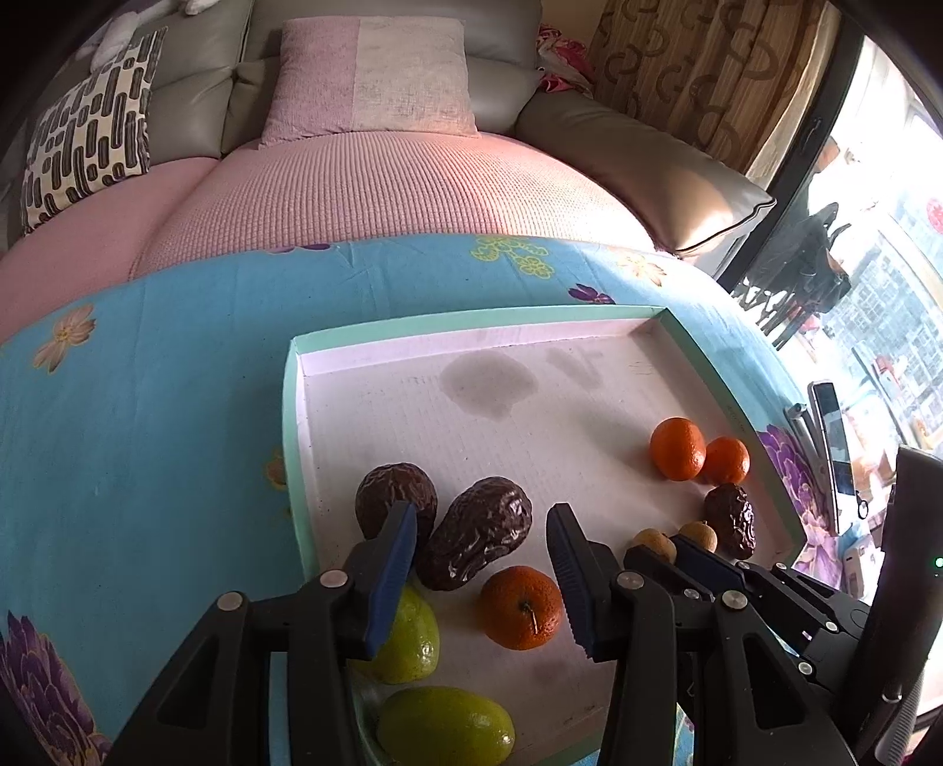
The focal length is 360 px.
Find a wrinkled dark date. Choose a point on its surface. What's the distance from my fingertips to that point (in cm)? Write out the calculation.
Where the fingertips would meet: at (477, 509), depth ~ 13.1 cm
Wrinkled dark date: at (486, 522), depth ~ 13.3 cm
Ahead = object depth - fingertip depth = 13.3 - 13.1 = 0.2 cm
Right of the fingertips ~ 0.4 cm
Down from the fingertips ~ 0.6 cm
Distance = sqrt(ahead**2 + right**2 + down**2) = sqrt(0.2**2 + 0.4**2 + 0.6**2) = 0.7 cm
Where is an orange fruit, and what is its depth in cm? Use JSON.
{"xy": [518, 602], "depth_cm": 12.5}
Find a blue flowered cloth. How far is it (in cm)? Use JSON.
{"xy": [175, 423], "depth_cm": 15.6}
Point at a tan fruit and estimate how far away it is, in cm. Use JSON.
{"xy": [656, 541], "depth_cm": 16.2}
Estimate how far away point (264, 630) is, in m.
0.06
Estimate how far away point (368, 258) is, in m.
0.26
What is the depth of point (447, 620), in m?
0.14
